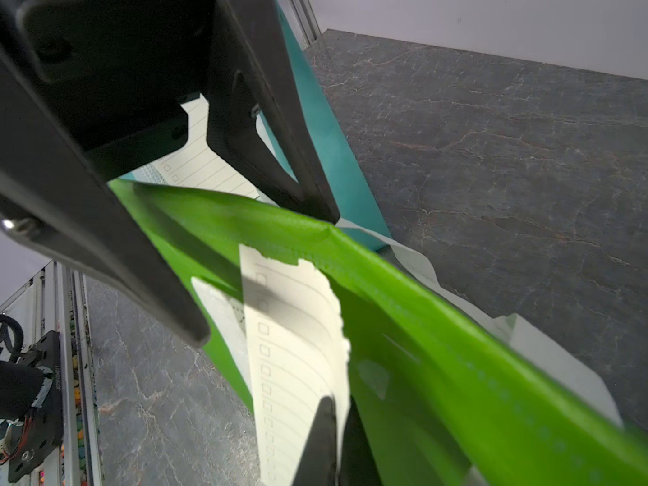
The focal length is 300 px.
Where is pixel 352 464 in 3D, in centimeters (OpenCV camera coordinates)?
(0.7, 4.7, 6.9)

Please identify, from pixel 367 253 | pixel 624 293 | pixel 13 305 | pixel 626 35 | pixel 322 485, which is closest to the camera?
pixel 322 485

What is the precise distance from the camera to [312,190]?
0.337 ft

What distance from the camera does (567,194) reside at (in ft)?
0.944

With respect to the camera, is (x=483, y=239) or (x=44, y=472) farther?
(x=44, y=472)

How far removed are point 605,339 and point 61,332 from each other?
71.5 cm

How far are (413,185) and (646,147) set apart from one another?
0.715 ft

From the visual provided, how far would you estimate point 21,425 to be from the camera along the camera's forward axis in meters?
0.414

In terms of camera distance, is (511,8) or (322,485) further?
(511,8)

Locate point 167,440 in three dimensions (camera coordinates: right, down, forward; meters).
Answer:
(-0.169, 0.200, 0.333)

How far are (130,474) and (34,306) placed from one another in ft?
1.464

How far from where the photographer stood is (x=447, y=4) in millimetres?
425

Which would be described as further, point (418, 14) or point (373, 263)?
point (418, 14)

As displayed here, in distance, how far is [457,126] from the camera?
390mm

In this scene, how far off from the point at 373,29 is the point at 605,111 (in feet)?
1.361

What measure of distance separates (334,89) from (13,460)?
26.96 inches

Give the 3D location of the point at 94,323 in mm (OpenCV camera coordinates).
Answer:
(-367, 120, 496)

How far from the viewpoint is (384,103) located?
18.76 inches

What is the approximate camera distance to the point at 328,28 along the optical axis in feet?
2.222

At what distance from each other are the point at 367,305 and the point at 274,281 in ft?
0.114

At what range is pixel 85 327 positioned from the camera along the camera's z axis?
499 mm

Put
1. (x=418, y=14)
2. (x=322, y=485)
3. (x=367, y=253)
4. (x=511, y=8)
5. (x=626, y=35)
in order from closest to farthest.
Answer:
(x=322, y=485)
(x=367, y=253)
(x=626, y=35)
(x=511, y=8)
(x=418, y=14)

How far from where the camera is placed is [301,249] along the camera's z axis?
92 millimetres
